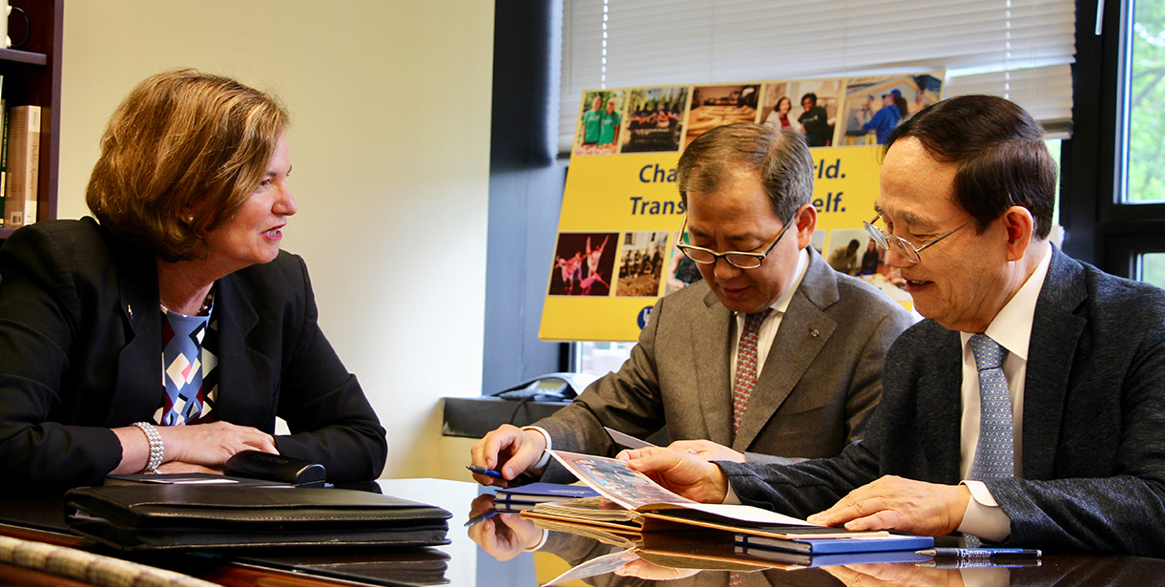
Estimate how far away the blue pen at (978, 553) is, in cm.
110.7
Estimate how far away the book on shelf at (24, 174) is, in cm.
225.8
